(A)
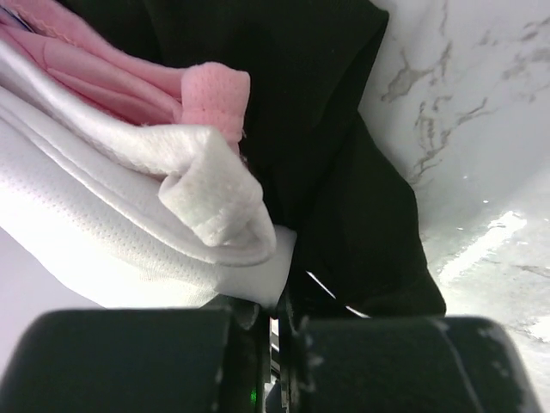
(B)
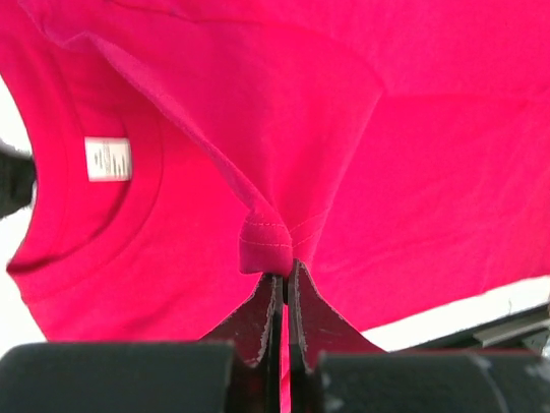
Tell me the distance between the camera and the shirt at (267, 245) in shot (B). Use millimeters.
around 143 mm
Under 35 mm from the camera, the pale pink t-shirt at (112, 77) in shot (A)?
nope
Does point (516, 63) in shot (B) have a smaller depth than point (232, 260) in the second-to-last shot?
nope
